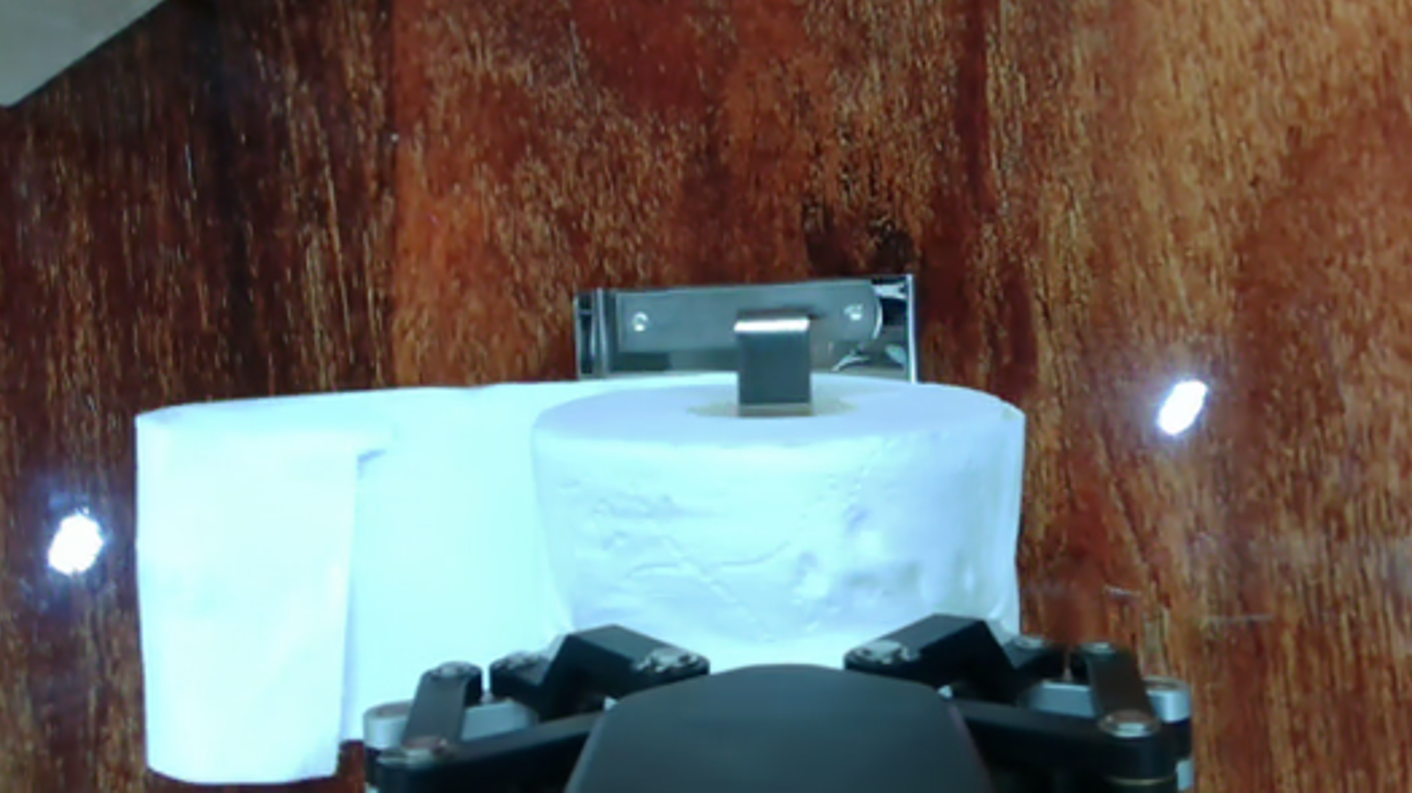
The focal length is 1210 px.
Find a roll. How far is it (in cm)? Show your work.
Location: (765, 536)
Opposite edges: (543, 528), (1016, 516)
Apparent size = √((1016 − 543)² + (528 − 516)²) = 473 px
Real size ≈ 9.3 cm
Distance from the camera = focal length × real size ÷ apparent size = 1210 × 9.3 ÷ 473 = 23.8 cm
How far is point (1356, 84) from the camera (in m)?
0.370
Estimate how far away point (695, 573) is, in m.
0.220
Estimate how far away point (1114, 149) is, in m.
0.372
